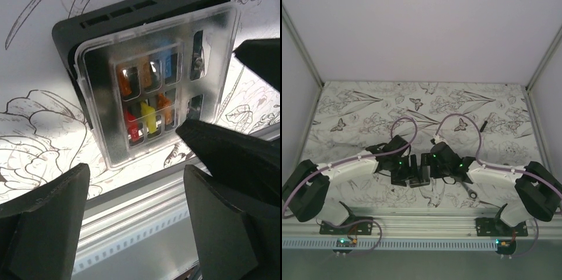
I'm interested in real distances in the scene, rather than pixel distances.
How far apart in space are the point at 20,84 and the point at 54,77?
19mm

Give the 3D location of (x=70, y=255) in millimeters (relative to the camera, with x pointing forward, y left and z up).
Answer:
(110, 34, -56)

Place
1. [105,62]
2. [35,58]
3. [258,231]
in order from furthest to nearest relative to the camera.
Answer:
[35,58], [105,62], [258,231]

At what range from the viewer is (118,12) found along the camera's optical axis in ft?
0.375

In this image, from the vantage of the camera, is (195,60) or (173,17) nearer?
(173,17)

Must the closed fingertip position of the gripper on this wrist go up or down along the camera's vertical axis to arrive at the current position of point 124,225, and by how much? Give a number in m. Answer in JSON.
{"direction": "down", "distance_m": 0.096}

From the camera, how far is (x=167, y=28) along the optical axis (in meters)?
0.104

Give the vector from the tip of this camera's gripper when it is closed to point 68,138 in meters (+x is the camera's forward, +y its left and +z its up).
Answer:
(0.016, 0.045, 0.020)

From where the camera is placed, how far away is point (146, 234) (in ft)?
1.165

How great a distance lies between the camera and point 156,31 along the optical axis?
0.102 m

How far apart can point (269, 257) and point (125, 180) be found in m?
0.188

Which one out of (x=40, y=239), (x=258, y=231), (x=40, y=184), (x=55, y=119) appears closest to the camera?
(x=258, y=231)

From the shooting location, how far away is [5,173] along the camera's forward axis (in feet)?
0.519

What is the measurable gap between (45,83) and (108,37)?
2.25 inches

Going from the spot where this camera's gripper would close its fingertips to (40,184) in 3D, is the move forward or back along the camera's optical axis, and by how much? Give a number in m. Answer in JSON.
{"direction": "forward", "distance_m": 0.031}

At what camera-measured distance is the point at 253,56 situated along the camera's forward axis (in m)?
0.154

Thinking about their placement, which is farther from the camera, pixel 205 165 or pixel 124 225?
pixel 124 225

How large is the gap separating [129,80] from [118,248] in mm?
293

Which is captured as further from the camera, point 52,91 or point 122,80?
point 52,91

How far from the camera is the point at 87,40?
9.1 cm

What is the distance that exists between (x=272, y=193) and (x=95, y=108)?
90 mm

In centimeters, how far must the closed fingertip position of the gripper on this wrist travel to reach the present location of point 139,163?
8.1

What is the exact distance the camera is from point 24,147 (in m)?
0.152

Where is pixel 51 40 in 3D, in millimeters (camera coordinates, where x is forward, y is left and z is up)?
(118, 46, 52)

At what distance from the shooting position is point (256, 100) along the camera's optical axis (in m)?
0.263

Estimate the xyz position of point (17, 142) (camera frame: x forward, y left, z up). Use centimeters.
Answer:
(14.7, 8.0, -0.2)

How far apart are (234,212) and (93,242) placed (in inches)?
10.27
